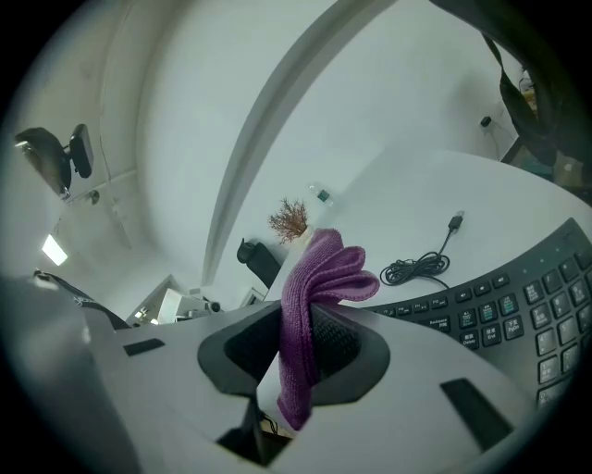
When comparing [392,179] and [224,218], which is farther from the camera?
[224,218]

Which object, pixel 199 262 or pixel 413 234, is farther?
pixel 199 262

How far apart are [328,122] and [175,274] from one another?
3.350 m

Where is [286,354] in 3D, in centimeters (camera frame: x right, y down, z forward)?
(-0.8, 9.0, 8.7)

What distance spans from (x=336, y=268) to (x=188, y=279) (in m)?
3.299

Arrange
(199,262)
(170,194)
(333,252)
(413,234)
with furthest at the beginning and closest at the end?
(199,262) > (170,194) > (413,234) > (333,252)

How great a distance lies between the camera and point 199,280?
2149 mm

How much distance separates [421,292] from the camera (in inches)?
5.24

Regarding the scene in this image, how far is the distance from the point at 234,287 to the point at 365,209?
2284 millimetres

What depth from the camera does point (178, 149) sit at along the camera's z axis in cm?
86.3

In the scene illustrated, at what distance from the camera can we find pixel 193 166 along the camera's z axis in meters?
0.912

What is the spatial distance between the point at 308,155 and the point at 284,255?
33.93 inches

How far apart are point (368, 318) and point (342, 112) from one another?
0.928 meters

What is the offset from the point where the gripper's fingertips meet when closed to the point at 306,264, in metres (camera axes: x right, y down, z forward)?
(0.015, -0.030, 0.002)

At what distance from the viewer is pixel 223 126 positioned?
0.691 metres

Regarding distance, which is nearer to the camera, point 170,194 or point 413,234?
point 413,234

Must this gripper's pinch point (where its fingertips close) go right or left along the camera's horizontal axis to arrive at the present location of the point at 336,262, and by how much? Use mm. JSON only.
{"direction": "right", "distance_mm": 38}

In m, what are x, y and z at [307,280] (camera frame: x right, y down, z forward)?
(0.008, 0.034, 0.102)

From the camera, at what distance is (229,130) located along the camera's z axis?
70.0cm

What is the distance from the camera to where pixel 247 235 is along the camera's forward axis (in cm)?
133.4

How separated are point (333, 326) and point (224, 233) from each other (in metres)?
1.596

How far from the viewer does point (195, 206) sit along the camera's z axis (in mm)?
1151

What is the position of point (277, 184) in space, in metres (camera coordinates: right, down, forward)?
(-0.138, -0.360, 0.967)

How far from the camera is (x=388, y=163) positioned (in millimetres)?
482

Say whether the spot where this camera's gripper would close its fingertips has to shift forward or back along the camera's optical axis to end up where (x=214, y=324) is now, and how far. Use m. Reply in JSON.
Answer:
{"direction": "back", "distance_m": 0.045}

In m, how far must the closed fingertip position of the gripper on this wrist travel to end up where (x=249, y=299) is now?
2.023

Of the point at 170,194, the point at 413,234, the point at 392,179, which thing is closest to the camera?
the point at 413,234
